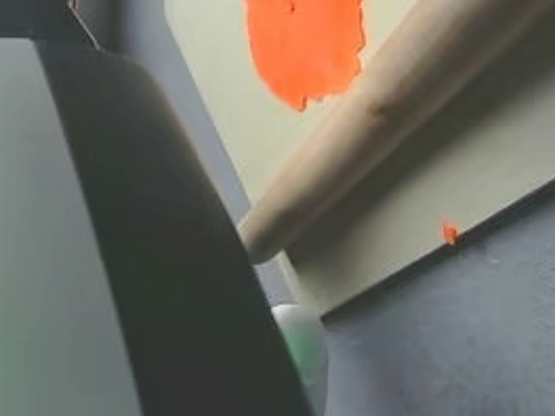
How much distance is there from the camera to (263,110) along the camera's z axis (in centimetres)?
34.7

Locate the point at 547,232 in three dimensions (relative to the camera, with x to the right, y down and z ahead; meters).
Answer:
(0.081, 0.007, 0.220)

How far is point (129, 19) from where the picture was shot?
1.682 ft

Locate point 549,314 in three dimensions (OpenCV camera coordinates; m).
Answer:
(0.085, 0.033, 0.232)

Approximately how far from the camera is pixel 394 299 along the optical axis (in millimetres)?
312

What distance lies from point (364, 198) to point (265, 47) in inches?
3.55

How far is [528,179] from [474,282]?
0.202 feet

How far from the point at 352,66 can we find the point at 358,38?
0.041ft

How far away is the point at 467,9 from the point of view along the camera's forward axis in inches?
6.83

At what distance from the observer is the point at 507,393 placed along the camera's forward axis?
0.264 m

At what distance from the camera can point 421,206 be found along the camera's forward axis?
259 millimetres

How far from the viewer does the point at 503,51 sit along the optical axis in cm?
20.1

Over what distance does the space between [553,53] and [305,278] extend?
0.694ft

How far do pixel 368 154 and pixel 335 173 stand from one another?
0.065 ft

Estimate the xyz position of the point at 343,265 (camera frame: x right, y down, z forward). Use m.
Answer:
(0.030, 0.027, 0.328)

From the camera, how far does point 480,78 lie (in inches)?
8.35

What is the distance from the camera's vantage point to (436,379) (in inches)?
11.91
